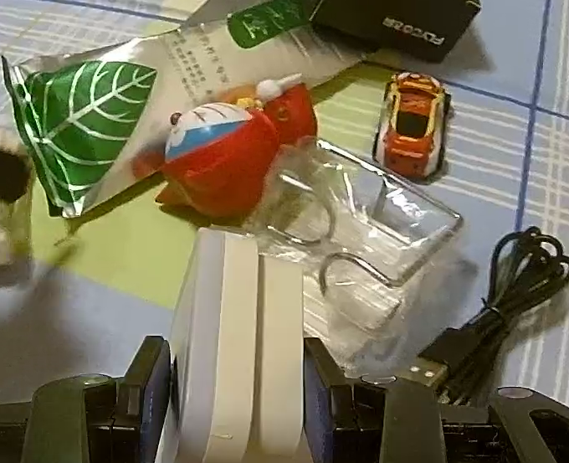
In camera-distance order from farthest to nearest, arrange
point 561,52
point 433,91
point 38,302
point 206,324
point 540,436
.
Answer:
1. point 561,52
2. point 433,91
3. point 38,302
4. point 206,324
5. point 540,436

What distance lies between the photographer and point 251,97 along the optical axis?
0.912ft

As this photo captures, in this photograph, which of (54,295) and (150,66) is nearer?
(54,295)

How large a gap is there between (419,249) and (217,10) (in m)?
0.152

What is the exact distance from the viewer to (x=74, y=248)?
9.81 inches

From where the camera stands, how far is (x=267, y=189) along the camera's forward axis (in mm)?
235

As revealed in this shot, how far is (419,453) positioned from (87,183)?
8.24 inches

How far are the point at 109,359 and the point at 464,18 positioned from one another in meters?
0.231

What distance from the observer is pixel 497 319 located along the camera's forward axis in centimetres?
21.1

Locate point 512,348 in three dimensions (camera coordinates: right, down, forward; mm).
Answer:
(86, 44, 223)

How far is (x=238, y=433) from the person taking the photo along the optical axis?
0.112m

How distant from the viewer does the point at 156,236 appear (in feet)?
0.832

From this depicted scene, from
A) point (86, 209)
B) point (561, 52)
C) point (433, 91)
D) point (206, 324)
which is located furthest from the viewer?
point (561, 52)

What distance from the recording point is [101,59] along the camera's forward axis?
26.0 centimetres

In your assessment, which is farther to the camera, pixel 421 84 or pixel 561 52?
pixel 561 52

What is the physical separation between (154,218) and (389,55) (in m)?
0.155

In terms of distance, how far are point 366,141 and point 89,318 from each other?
14.7cm

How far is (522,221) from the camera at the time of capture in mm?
260

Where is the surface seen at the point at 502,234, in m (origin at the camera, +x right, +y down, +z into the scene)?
(0.093, 0.002, 0.256)

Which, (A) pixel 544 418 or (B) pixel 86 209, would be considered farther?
(B) pixel 86 209

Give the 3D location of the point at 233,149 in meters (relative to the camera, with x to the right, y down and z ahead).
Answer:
(-0.018, -0.030, 0.228)

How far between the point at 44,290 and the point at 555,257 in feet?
0.657

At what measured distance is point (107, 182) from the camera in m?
0.256
